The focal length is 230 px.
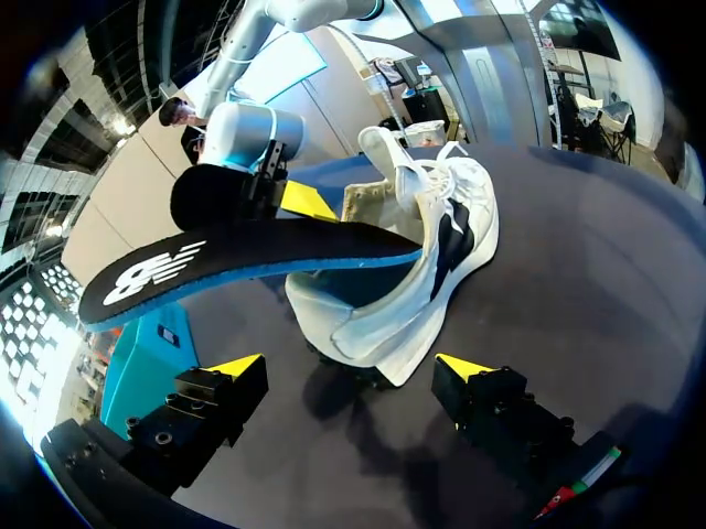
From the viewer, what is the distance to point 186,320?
19.63 inches

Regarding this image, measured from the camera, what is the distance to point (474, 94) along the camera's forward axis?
0.46 meters

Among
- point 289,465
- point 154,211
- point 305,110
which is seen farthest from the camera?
point 305,110

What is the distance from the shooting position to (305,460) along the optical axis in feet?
0.55

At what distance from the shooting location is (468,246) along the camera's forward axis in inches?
7.50

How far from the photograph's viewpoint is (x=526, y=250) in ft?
0.64

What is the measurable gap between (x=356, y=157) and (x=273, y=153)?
47.2 cm

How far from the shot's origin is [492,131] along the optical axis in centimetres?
51.9

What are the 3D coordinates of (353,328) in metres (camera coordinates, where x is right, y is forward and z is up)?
(0.002, 0.144, -0.037)

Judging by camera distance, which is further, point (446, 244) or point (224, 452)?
point (224, 452)

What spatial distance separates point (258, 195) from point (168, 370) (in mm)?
320

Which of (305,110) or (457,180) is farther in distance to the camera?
(305,110)

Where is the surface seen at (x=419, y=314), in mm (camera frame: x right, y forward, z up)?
(53, 171, -34)

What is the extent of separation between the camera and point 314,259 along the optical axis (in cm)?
9.2

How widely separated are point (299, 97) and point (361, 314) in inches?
101.11

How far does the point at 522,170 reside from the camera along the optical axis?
10.37 inches

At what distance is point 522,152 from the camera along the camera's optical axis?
0.29 meters

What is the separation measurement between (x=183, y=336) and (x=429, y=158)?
63.8cm

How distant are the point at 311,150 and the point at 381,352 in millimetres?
2494

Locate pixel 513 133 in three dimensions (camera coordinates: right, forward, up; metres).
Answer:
(0.483, 0.477, 0.405)

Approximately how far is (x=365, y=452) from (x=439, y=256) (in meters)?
0.18

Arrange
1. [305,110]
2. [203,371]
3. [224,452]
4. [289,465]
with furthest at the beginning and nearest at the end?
1. [305,110]
2. [224,452]
3. [289,465]
4. [203,371]

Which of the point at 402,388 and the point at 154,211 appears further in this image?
the point at 154,211
